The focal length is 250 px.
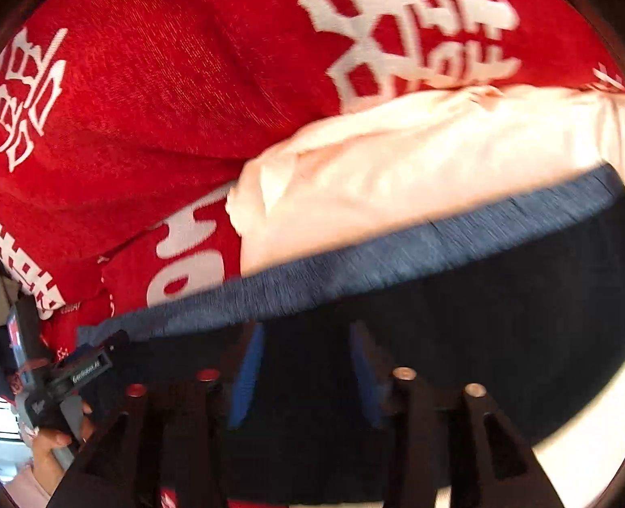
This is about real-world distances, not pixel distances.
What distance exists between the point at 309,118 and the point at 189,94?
0.094 m

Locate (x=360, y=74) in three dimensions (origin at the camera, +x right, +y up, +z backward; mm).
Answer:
(34, 127, -138)

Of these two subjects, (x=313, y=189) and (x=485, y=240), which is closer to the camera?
(x=485, y=240)

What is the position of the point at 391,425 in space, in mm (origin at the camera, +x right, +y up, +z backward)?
(25, -52, -60)

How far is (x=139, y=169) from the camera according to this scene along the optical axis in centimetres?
17.3

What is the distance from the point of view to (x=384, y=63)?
128 millimetres

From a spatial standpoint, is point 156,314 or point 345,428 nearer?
point 345,428

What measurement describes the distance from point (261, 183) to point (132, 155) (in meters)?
0.122

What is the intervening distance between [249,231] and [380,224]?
0.105m

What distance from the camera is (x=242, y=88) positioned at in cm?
14.2

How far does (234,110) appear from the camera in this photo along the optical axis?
0.156 meters

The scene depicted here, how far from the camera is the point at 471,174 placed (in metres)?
0.153

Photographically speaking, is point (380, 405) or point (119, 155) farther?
point (119, 155)

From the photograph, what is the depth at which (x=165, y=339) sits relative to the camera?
180mm

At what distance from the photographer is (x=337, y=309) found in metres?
0.146

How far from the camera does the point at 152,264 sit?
0.257 m

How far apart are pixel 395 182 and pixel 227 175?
0.146 metres
